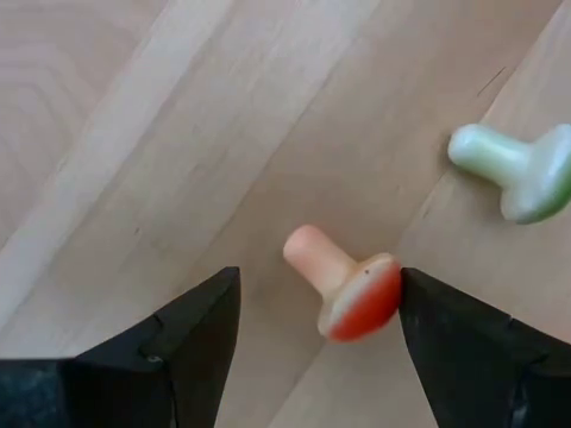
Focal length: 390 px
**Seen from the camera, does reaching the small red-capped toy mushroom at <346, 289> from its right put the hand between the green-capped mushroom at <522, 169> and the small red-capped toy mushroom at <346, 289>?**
yes

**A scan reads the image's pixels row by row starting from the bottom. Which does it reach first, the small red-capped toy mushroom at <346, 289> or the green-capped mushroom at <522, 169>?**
the small red-capped toy mushroom

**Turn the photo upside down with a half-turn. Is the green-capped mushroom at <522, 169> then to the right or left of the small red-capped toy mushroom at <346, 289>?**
left

